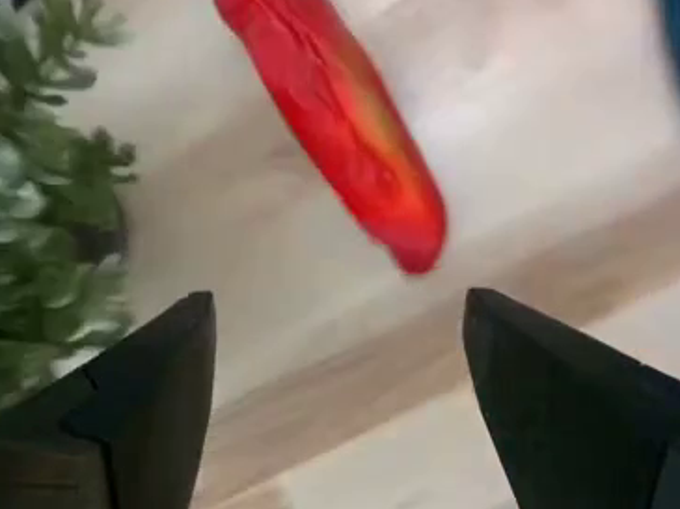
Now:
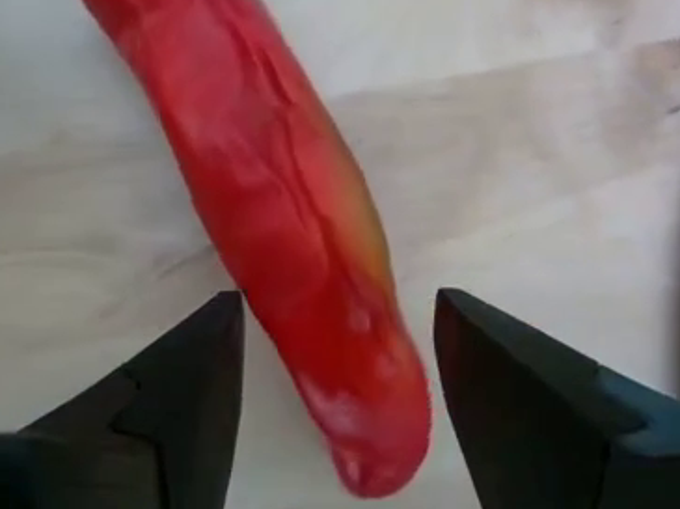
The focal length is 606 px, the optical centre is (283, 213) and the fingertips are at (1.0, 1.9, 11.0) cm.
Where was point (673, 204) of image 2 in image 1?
out of view
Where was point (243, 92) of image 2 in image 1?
[299, 57]
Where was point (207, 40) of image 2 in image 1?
[276, 33]
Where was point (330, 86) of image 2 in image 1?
[370, 10]
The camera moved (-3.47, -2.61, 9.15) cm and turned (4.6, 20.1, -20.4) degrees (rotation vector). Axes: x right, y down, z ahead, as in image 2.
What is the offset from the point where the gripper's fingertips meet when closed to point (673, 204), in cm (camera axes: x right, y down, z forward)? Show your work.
Match in image 1: out of view, so can't triangulate
Estimated depth ≈ 14.5 cm
Right of the camera ≈ 9.5 cm
Down from the camera ≈ -0.2 cm
Offset = (right, down, depth) − fingertips = (9.5, -0.2, 14.5) − (1.0, 1.9, 11.0) = (8.5, -2.1, 3.5) cm
Between the fingers? no
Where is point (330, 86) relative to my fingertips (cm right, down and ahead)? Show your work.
Match in image 1: (370, 10)
Lens distortion: small
Without the rotation = (370, 10) rotated by (-4.6, -20.1, 20.4) degrees = (216, 68)
Disparity in x = 216 − 330 = -114 px
Pixels from centre = 216 − 283 = -67 px
Depth = (focal length × move right − pixels from centre × move ahead) / disparity = (606 × (-3.47) − (-67) × 9.15) / (-114) = (-2102.82 − (-613.05)) / (-114) = -1489.77 / (-114) = 13.1 cm
Right of the camera = (x − centre x) × depth / focal length = (330 − 283) × 13.1 / 606 = 1.0 cm
Down from the camera = (y − centre y) × depth / focal length = (86 − 213) × 13.1 / 606 = -2.7 cm
Offset = (right, down, depth) − fingertips = (1.0, -2.7, 13.1) − (1.0, 1.9, 11.0) = (0.0, -4.6, 2.1) cm
Between the fingers? no
